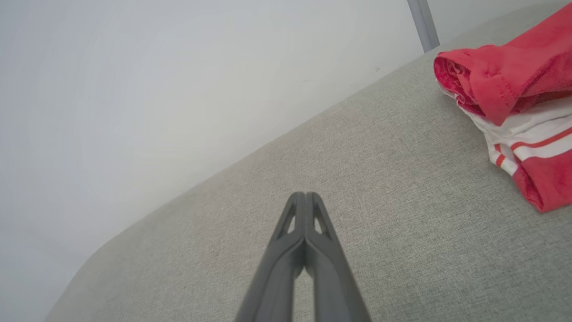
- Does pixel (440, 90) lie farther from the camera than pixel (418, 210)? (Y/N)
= Y
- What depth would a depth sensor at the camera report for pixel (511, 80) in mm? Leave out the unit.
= 158
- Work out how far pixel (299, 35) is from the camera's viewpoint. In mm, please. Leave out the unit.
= 540
